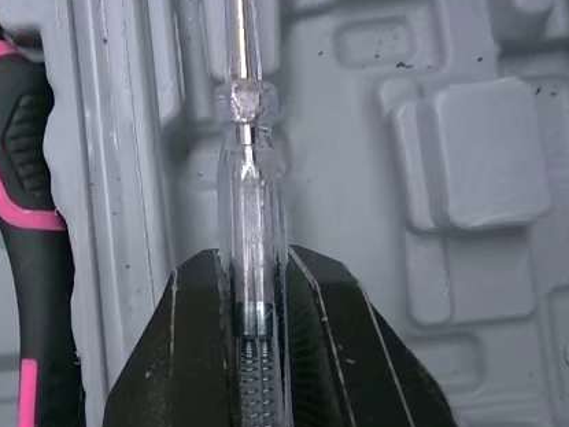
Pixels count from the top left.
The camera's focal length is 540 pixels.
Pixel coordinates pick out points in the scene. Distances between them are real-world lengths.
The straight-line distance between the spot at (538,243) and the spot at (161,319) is 8.6 cm.
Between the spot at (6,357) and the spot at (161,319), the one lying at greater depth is the spot at (6,357).
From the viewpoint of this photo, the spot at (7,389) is 12.2 cm away.
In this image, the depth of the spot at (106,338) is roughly 11.3 cm.
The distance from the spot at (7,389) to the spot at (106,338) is 3.3 cm.
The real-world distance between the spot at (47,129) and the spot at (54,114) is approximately 0.4 cm.
